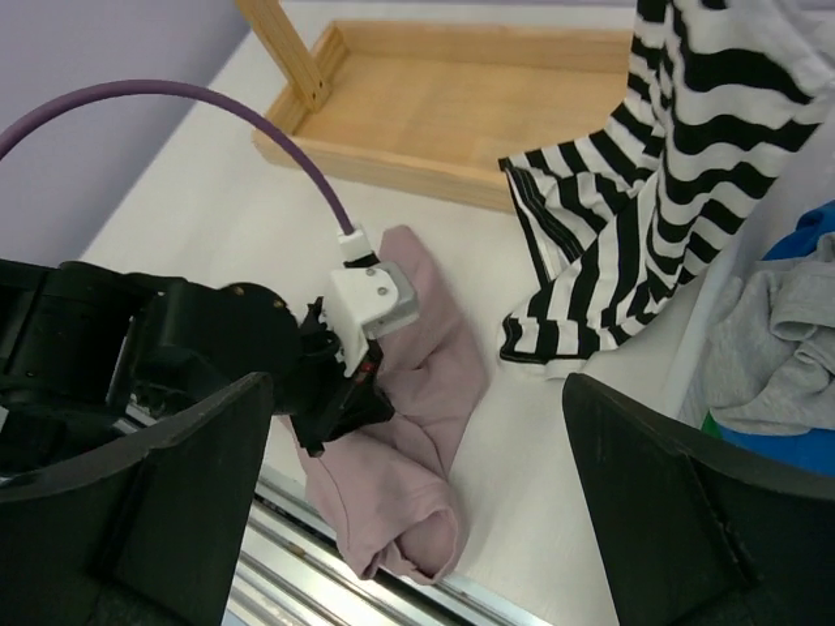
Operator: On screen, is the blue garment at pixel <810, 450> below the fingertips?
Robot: Yes.
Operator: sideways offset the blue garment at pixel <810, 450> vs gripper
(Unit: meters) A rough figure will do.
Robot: Roughly 0.24 m to the right.
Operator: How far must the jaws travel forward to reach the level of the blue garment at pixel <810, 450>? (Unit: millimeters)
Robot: Around 57 mm forward.
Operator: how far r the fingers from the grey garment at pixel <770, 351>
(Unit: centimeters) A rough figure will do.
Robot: Around 30 cm to the grey garment at pixel <770, 351>.
